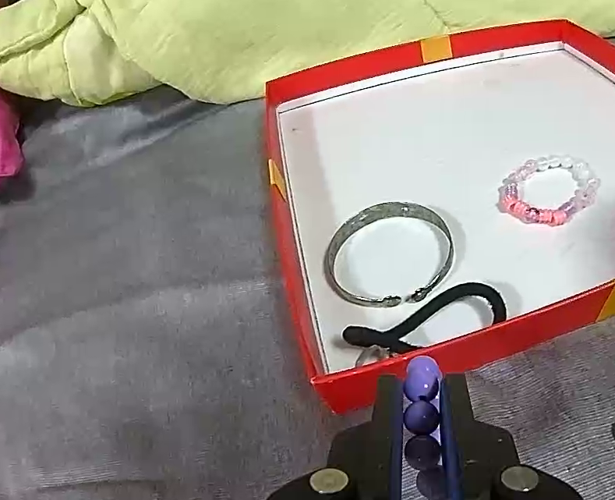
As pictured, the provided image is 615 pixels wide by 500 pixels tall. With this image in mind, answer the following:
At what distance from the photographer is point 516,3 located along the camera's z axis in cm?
36.4

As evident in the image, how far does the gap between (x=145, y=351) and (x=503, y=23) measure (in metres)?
0.389

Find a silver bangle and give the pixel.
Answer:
(388, 254)

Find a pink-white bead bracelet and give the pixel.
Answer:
(549, 195)

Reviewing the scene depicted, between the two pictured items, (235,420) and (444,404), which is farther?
(235,420)

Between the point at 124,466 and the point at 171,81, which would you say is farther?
the point at 171,81

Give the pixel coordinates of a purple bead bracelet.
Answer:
(420, 416)

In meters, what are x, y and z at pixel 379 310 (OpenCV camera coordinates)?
(0.033, 0.028, 0.217)

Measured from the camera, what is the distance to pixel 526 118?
11.34 inches

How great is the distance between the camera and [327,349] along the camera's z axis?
0.688ft

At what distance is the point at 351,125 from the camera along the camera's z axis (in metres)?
0.334

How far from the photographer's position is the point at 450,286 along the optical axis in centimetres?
21.3

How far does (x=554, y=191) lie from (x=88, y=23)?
408 millimetres

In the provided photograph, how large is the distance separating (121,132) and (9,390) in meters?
0.288

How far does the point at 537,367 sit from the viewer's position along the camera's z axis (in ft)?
0.570

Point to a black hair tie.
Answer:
(454,311)

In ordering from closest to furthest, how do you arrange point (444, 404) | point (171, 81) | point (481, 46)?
point (444, 404) < point (481, 46) < point (171, 81)

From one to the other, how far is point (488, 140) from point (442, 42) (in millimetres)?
124

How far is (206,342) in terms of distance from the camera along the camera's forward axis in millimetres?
237

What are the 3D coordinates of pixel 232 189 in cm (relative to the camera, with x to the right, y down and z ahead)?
(-5.2, -4.1, 32.7)

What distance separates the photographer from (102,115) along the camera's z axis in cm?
45.1
